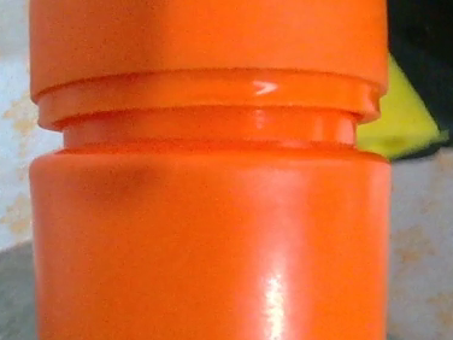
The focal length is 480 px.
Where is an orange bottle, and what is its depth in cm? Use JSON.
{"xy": [209, 53], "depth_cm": 5.0}
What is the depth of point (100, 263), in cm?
5.3
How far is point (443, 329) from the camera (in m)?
0.596
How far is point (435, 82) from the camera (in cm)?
12.6
